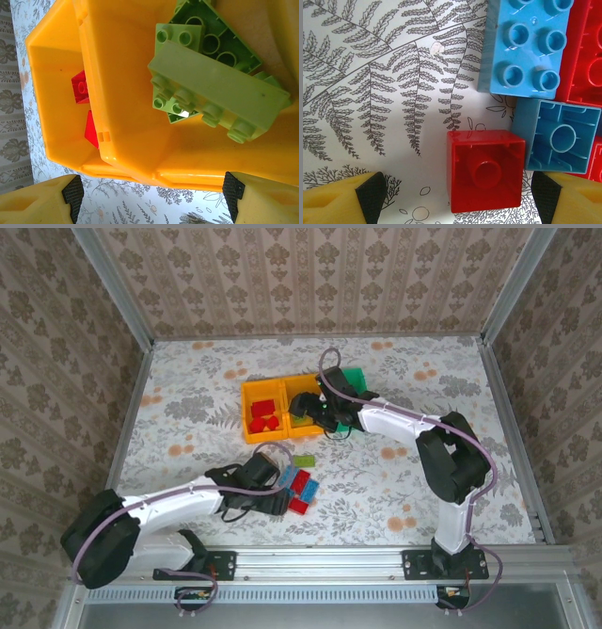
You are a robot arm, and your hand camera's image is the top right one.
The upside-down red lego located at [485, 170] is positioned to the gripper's right.
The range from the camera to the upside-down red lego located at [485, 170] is 9 centimetres.
